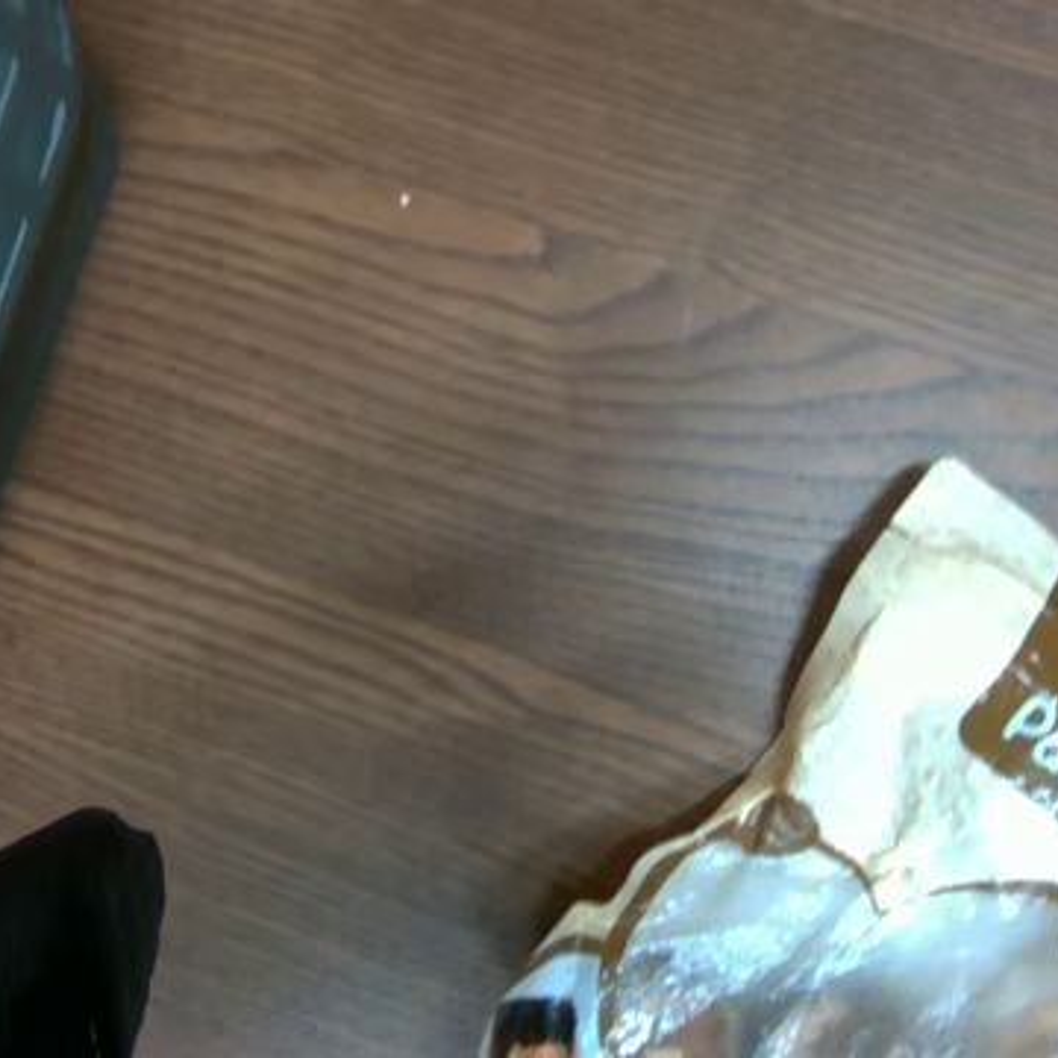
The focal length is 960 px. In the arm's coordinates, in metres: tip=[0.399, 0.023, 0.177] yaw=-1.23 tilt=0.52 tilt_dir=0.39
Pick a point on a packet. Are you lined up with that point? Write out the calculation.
Packet: at (839, 927)
Spot straight below the gripper: (614, 688)
Gap right in the image ≈ 0.061 m
Gap up in the image ≈ -0.060 m
Image right, in the arm's axes = (cos(yaw), sin(yaw)) = (cos(-1.23), sin(-1.23)) = (0.334, -0.942)
Image up, in the arm's axes = (-sin(yaw), cos(yaw)) = (0.942, 0.334)
Move = gap right * image right + gap up * image up = 0.061 * (0.334, -0.942) + (-0.060) * (0.942, 0.334) = (-0.036, -0.078) m
Goal = tip + move = (0.399, 0.023) + (-0.036, -0.078) = (0.363, -0.055) m
Length of the move = sqrt((-0.036)^2 + (-0.078)^2) = 0.086 m
Lined up (within 0.02 m)? 0.086 >= 0.02, so no
